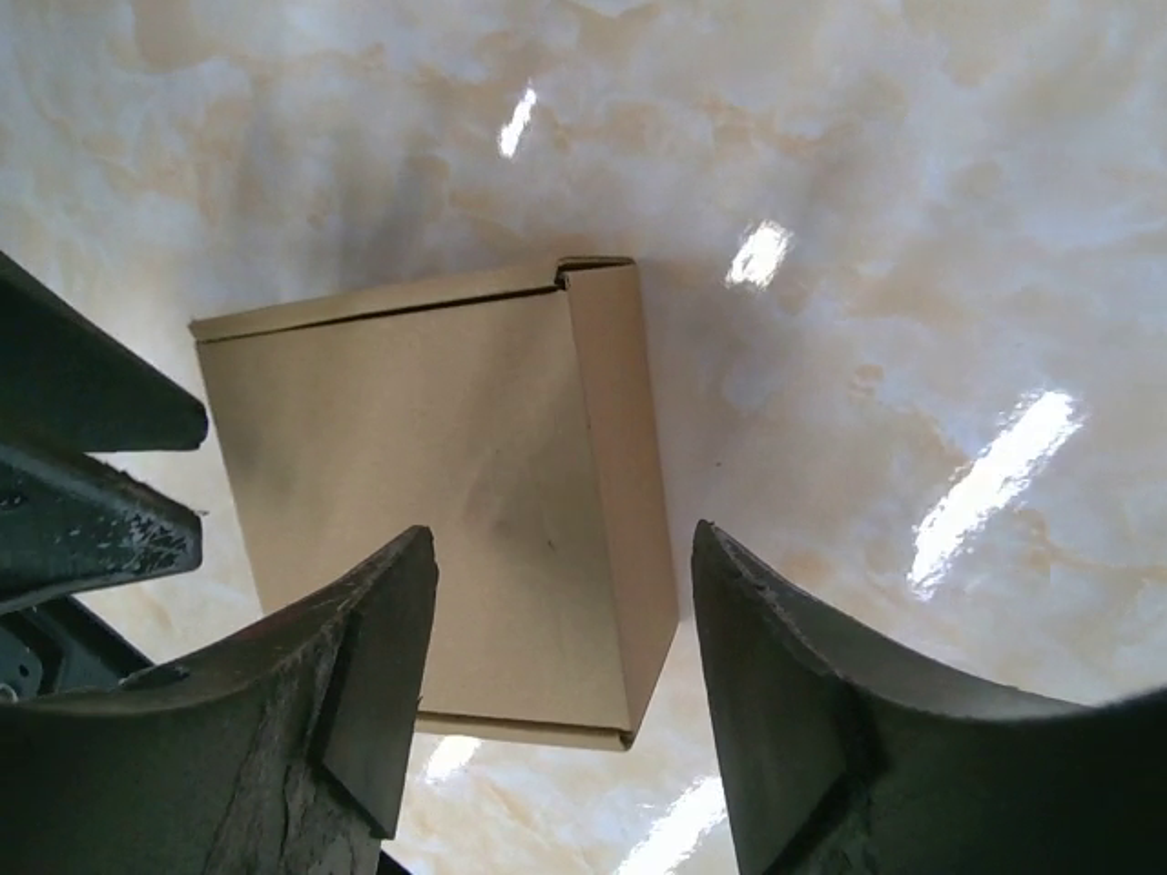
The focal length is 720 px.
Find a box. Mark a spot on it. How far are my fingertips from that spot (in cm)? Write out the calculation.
Where the fingertips would meet: at (565, 540), depth ≈ 14.9 cm
Box: at (476, 405), depth ≈ 15.6 cm
Ahead = object depth - fingertip depth = 15.6 - 14.9 = 0.7 cm
Right of the fingertips ≈ -1.9 cm
Down from the fingertips ≈ -2.8 cm
Total distance = √(ahead² + right² + down²) = √(0.7² + (-1.9)² + (-2.8)²) = 3.5 cm
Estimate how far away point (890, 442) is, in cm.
18.7
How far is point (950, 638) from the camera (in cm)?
19.5
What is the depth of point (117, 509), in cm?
14.5
